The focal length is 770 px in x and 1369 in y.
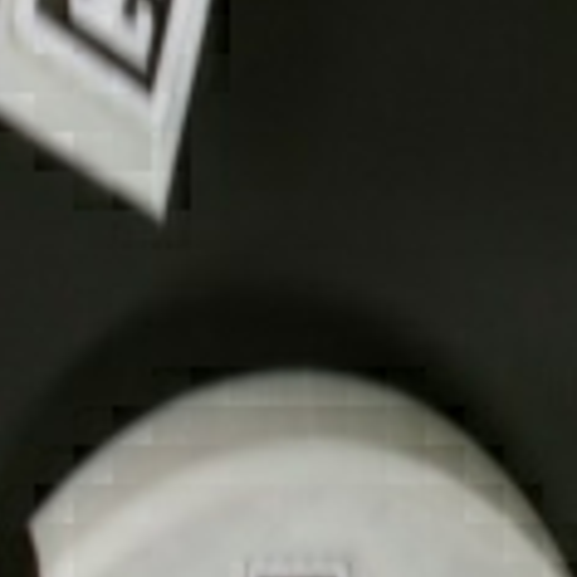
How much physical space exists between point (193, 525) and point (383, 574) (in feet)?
0.157

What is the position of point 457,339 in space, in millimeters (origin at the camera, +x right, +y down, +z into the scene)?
(41, 7, 189)

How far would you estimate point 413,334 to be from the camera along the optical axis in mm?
187

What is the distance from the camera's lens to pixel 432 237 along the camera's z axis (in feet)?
0.599

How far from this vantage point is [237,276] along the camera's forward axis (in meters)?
0.179

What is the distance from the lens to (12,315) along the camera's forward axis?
0.175 metres

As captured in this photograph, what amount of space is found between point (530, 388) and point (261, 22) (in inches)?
3.38

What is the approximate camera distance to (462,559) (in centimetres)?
19.6

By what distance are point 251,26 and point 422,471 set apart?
0.067m

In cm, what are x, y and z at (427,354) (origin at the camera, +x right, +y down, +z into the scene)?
(3.4, 0.9, 18.9)

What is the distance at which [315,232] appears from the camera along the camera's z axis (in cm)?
17.9

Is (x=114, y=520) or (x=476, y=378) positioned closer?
(x=114, y=520)

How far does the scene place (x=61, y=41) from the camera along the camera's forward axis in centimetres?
12.5

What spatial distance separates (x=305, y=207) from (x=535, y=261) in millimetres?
58

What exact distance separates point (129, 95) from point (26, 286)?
0.059 meters

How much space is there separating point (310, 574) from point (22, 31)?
0.104m

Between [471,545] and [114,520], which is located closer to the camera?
[114,520]

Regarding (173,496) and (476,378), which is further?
(476,378)

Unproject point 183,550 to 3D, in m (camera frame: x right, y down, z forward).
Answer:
(-0.025, 0.035, 0.186)

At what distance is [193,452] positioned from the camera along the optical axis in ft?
0.560

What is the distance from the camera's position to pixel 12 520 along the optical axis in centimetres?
18.5
